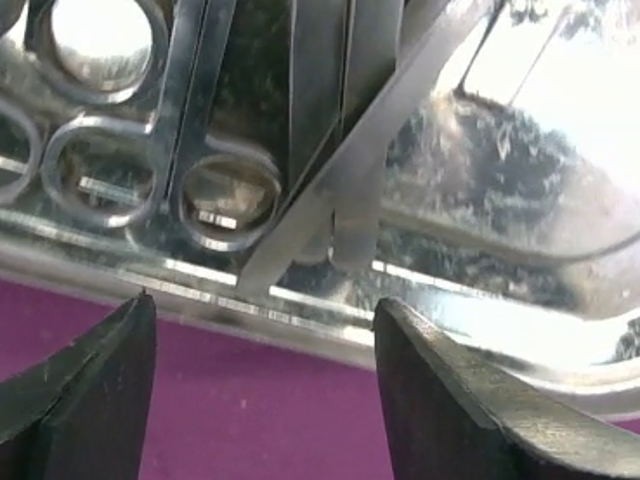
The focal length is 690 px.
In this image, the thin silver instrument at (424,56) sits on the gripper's right.
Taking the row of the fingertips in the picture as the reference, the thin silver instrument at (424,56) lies above it.
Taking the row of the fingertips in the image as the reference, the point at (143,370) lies below it.
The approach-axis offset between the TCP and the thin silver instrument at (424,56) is 0.029 m.
